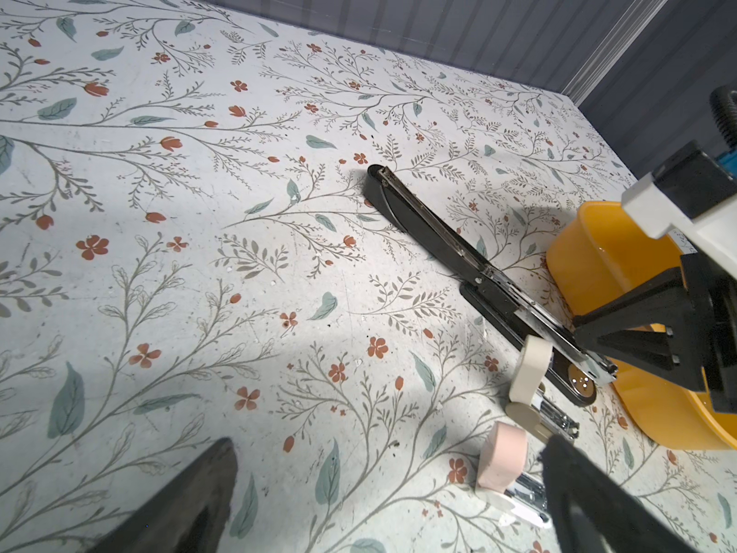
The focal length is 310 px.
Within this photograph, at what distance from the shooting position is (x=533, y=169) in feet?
1.508

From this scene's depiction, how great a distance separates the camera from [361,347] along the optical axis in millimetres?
234

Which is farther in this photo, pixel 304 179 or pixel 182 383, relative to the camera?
pixel 304 179

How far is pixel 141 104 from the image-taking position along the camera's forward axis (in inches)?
11.08

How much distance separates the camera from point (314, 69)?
1.300 feet

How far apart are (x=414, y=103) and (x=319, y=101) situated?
147mm

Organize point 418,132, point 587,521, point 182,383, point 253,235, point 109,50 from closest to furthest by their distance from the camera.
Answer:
point 587,521
point 182,383
point 253,235
point 109,50
point 418,132

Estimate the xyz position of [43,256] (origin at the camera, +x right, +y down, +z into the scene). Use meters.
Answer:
(-0.194, -0.011, 0.201)

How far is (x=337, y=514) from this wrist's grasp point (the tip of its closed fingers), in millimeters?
117

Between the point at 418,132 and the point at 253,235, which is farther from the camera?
the point at 418,132

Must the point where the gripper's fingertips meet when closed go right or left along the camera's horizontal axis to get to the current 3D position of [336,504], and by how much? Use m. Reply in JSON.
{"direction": "left", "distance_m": 0.023}

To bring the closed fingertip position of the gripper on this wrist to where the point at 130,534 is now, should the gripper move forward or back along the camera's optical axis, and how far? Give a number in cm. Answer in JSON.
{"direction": "back", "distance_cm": 3.0}

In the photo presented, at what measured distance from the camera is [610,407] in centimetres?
28.1

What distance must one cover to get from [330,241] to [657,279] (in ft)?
0.837

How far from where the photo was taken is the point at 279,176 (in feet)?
0.955

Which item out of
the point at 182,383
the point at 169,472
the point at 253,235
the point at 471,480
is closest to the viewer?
the point at 169,472

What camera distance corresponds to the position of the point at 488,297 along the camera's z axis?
10.92 inches

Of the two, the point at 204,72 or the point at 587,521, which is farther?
the point at 204,72

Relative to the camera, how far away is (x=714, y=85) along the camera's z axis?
0.516 meters

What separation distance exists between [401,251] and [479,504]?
19.3cm

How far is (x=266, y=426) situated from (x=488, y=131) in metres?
0.477

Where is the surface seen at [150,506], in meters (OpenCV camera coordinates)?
(-0.047, 0.046, 0.070)

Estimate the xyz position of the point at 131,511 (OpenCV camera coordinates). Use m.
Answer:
(-0.113, 0.106, 0.158)

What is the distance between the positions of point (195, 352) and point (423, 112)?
394mm

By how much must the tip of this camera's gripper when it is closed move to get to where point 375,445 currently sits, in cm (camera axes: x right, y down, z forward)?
(-0.1, 5.2, 11.0)

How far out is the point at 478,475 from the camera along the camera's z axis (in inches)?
7.88

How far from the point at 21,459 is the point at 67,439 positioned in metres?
0.016
